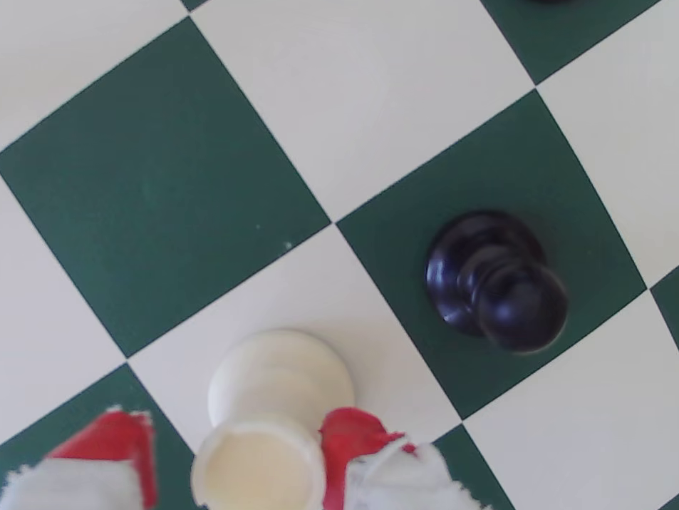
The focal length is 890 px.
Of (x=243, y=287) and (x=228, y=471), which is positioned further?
(x=243, y=287)

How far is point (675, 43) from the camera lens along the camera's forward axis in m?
0.131

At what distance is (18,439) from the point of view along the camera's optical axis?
13.2cm

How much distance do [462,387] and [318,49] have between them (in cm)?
5.6

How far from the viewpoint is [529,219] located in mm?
133

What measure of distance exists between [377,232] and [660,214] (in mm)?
48

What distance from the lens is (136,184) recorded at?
128 millimetres

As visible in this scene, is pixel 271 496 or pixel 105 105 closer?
pixel 271 496

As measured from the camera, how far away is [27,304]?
0.129 metres

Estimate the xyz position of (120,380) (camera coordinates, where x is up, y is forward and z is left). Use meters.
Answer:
(-0.019, 0.132, 0.033)

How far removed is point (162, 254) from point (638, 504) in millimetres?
93

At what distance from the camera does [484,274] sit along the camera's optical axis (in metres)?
0.115

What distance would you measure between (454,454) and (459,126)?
0.052m

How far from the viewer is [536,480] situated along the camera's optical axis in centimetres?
13.9

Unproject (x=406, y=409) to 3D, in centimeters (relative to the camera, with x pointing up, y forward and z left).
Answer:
(-2.4, 13.6, -1.1)

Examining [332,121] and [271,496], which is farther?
[332,121]

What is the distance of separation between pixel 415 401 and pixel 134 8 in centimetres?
7.4

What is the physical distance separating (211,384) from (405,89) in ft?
0.175

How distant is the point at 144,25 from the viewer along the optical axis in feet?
0.410

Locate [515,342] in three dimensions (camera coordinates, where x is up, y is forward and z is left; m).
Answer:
(-0.011, 0.106, -0.022)

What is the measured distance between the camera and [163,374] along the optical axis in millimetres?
132
